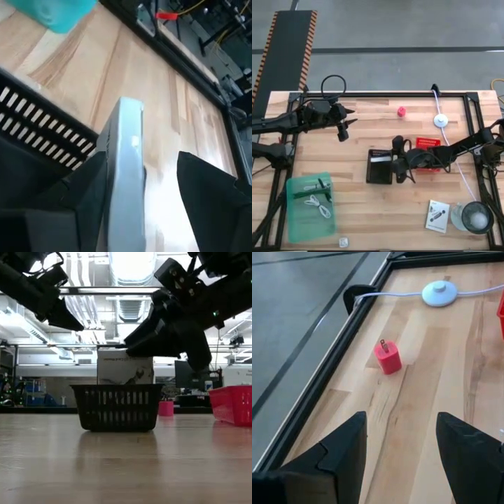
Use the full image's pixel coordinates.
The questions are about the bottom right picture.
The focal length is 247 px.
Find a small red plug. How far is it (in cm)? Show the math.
Position in the image: (388, 357)
Endpoints: (381, 340), (395, 372)
Apparent span = sqrt((395 - 381)^2 + (372 - 340)^2) = 35 px
Actual span ≈ 5.7 cm
Distance = focal length * actual span / apparent span = 247 * 5.7 / 35 = 40.2 cm
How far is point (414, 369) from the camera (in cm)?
39.7
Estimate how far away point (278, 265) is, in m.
3.51
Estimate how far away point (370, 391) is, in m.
0.39
